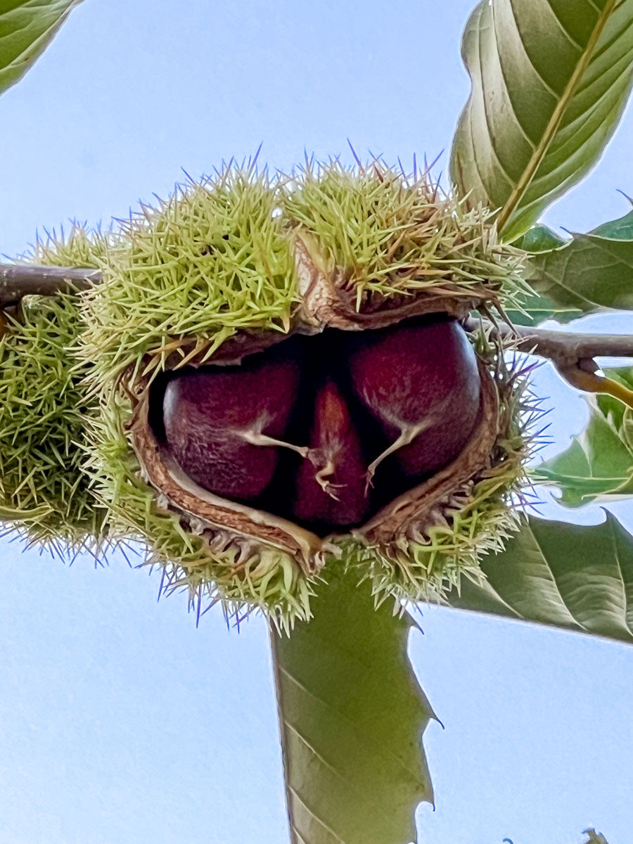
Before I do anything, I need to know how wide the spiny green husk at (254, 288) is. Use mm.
Just about 79 millimeters.

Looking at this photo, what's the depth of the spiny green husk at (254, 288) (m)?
Estimated at 0.236 meters.

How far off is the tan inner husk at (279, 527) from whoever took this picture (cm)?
About 25.2 centimeters from the camera.

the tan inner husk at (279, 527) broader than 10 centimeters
no

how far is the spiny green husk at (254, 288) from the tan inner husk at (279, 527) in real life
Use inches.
Somewhere around 1.8 inches.

